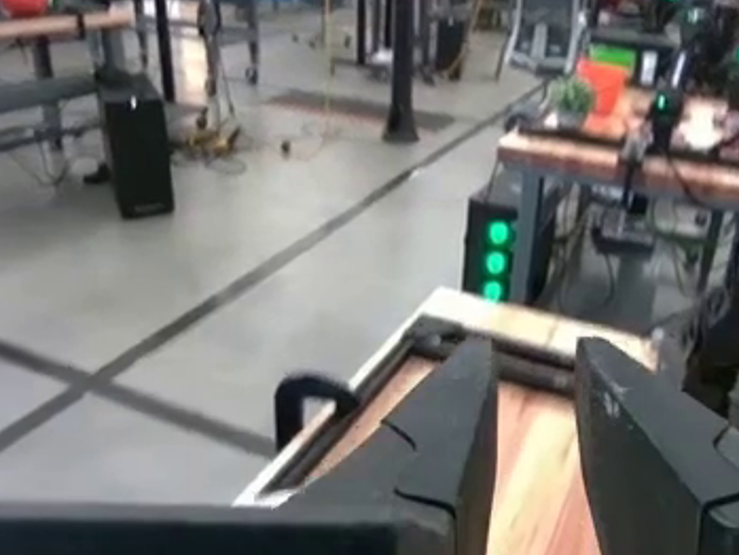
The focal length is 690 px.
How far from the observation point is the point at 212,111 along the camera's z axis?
4.953m

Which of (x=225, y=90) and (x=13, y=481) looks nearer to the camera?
(x=13, y=481)

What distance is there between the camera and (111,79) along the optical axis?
361.7 cm

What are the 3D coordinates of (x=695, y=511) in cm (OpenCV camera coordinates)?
(2.9, 2.1, 5.8)

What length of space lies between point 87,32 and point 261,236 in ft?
4.546

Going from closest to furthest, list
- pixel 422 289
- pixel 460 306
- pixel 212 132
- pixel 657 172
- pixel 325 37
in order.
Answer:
pixel 460 306 → pixel 657 172 → pixel 422 289 → pixel 212 132 → pixel 325 37

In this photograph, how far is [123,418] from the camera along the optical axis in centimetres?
219.7

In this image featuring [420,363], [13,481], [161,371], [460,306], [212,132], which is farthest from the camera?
[212,132]

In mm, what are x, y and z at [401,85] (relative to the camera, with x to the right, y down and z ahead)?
(230, -1336, 4756)

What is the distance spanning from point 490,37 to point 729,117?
15.322 ft

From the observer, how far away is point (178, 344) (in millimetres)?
2555

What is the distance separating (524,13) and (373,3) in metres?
1.935

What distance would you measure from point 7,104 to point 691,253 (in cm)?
322.2

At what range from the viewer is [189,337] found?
2.599 metres

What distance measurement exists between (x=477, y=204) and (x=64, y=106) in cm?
277.6

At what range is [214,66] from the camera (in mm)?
5143

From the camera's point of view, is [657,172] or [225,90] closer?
[657,172]

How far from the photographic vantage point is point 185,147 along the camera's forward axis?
447.8 cm

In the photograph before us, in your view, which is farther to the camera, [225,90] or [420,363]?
[225,90]

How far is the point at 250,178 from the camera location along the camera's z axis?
409.9 cm

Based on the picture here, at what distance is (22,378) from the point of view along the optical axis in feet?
7.850

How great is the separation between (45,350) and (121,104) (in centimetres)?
130.3

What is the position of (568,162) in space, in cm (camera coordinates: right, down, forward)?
(52.5, -30.5, 174.7)
